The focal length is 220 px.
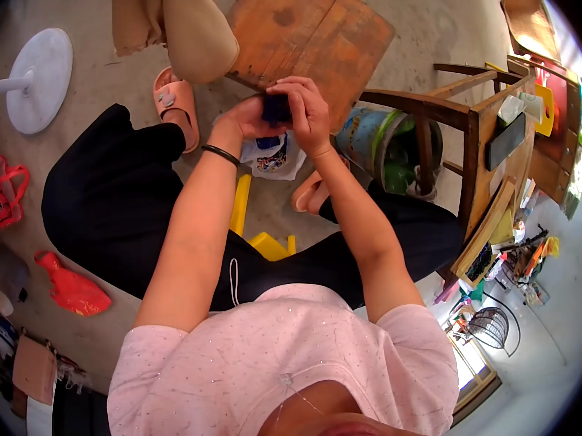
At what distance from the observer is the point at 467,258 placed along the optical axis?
1.399 feet

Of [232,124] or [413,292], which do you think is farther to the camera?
[232,124]

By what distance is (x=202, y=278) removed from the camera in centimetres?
24.4

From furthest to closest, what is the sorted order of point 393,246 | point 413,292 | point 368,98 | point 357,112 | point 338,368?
point 357,112 > point 368,98 > point 393,246 > point 413,292 > point 338,368

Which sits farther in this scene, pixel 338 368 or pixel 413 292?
pixel 413 292

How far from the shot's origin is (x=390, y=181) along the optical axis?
1.986ft

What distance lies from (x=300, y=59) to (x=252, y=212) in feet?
1.839

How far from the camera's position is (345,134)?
0.654 m

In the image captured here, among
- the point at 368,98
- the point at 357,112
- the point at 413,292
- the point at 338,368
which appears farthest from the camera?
the point at 357,112

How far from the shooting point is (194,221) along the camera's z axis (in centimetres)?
26.6

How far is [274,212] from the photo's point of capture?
0.811 metres

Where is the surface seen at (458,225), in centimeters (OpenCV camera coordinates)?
(44.1, 2.2, 46.5)

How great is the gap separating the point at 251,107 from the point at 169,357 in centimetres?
37.1

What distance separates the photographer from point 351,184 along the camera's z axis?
1.173 ft

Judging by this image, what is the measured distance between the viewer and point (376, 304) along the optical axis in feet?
0.967

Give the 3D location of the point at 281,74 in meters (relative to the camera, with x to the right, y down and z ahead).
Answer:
(-0.012, -0.239, 0.317)

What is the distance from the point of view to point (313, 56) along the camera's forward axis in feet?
1.033

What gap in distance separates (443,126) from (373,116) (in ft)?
2.232

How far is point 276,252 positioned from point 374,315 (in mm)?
296

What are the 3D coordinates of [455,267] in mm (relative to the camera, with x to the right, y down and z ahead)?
(423, 128, 447)

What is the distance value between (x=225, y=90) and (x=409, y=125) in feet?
1.706

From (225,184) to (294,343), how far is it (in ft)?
0.766

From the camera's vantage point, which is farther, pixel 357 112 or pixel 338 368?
pixel 357 112
